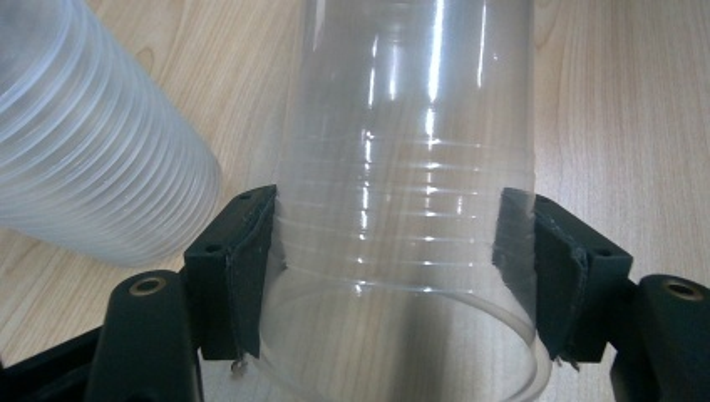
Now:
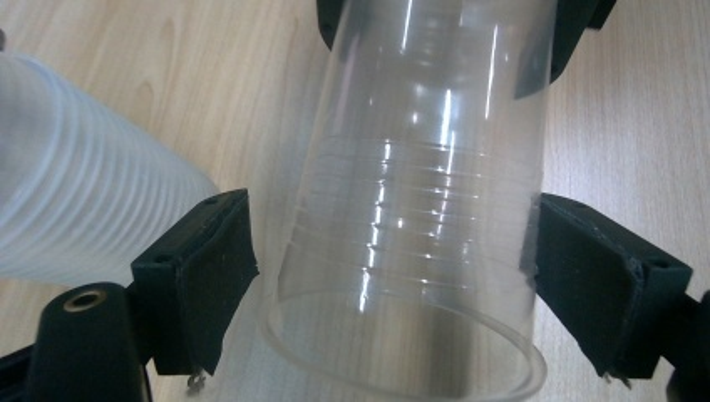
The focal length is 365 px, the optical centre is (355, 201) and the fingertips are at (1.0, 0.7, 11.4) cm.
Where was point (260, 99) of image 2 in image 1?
[271, 75]
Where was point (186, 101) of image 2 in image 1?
[190, 70]
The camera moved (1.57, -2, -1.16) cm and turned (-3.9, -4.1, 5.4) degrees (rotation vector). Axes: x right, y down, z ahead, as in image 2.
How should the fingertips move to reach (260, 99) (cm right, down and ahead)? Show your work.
In image 1: (271, 75)
Lens distortion: small
With the camera's turn undone = (271, 75) rotated by (3.9, 4.1, -5.4) degrees = (284, 56)
Shift in y = 56 - 99 = -43 px
Pixels from centre = 56 - 201 = -145 px
Depth = (focal length · move down - pixels from centre · move ahead) / shift = (365 · (-2) - (-145) · (-1.16)) / (-43) = (-730 - 168.2) / (-43) = -898.2 / (-43) = 20.9 cm
Right of the camera = (x - centre x) · depth / focal length = (260 - 355) · 20.9 / 365 = -5.4 cm
Down from the camera = (y - centre y) · depth / focal length = (99 - 201) · 20.9 / 365 = -5.8 cm
From the fingertips = (right, down, depth) - fingertips = (-5.4, -5.8, 20.9) - (1.0, 0.7, 11.4) = (-6.4, -6.5, 9.5) cm
Between the fingers? no
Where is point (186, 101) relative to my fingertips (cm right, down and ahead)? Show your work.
In image 1: (190, 70)
Lens distortion: small
With the camera's turn undone = (190, 70) rotated by (3.9, 4.1, -5.4) degrees = (204, 61)
Shift in y = 61 - 101 = -40 px
Pixels from centre = 61 - 201 = -140 px
Depth = (focal length · move down - pixels from centre · move ahead) / shift = (365 · (-2) - (-140) · (-1.16)) / (-40) = (-730 - 162.4) / (-40) = -892.4 / (-40) = 22.3 cm
Right of the camera = (x - centre x) · depth / focal length = (186 - 355) · 22.3 / 365 = -10.3 cm
Down from the camera = (y - centre y) · depth / focal length = (101 - 201) · 22.3 / 365 = -6.1 cm
From the fingertips = (right, down, depth) - fingertips = (-10.3, -6.1, 22.3) - (1.0, 0.7, 11.4) = (-11.3, -6.8, 10.9) cm
Between the fingers? no
